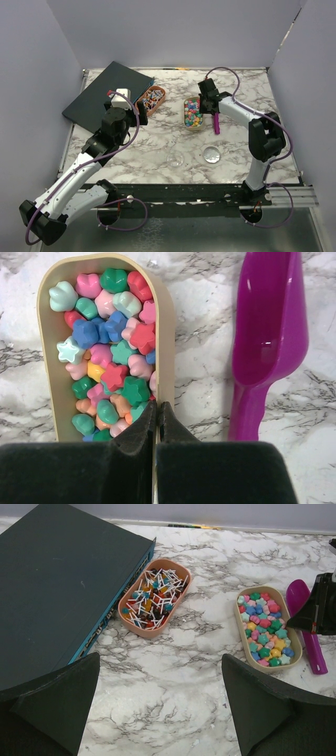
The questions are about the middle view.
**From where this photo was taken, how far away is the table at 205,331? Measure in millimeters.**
192 mm.

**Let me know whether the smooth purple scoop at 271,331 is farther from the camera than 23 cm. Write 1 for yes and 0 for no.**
0

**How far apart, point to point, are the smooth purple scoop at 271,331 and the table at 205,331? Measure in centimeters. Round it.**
6 cm.

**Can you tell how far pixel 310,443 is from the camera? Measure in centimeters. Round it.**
22 cm.

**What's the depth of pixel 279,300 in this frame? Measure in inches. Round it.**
5 in.

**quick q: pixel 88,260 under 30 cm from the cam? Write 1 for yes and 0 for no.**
1

